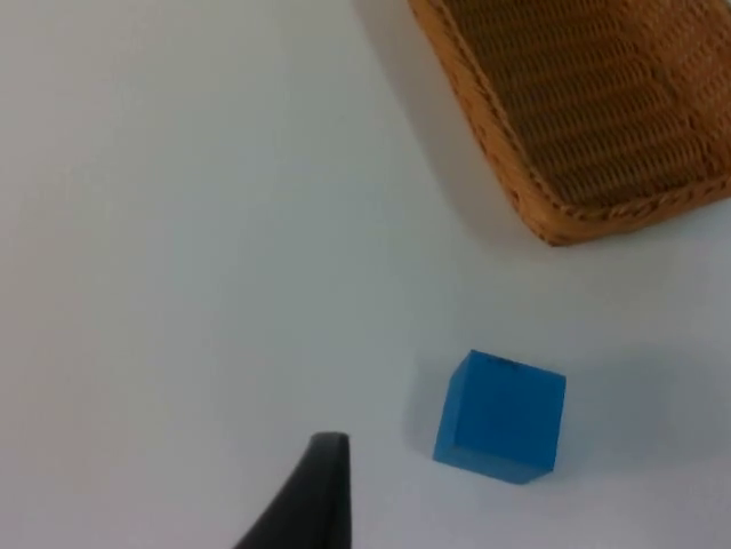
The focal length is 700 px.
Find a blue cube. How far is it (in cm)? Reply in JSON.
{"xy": [501, 414], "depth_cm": 33.2}
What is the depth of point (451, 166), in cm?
44.7
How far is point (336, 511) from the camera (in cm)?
8.9
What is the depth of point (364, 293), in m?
0.402
